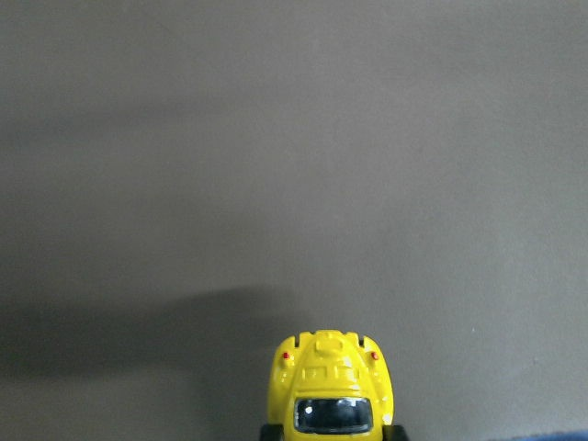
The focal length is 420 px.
the surface at (x=17, y=212) distance from lens (cm) = 25
the surface at (x=533, y=144) depth (cm) = 25
distance camera to the surface at (x=354, y=45) (cm) = 25
viewer distance to the surface at (x=190, y=346) (cm) = 25
the surface at (x=525, y=193) depth (from camera) (cm) = 25
real distance the surface at (x=382, y=44) to the surface at (x=525, y=193) (cm) = 12
the surface at (x=469, y=160) distance from viewpoint (cm) = 25
